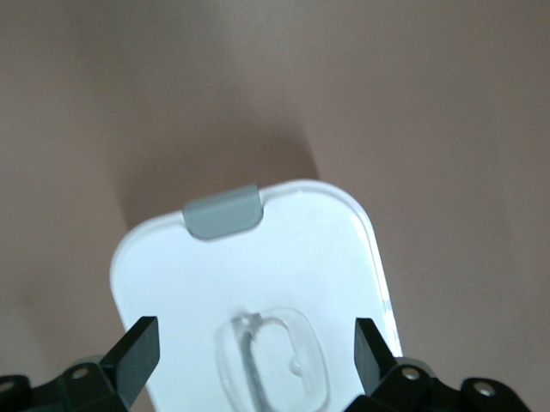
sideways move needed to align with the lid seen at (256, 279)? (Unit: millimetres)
8 to the left
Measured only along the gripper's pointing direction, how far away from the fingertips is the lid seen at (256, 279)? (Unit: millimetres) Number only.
124
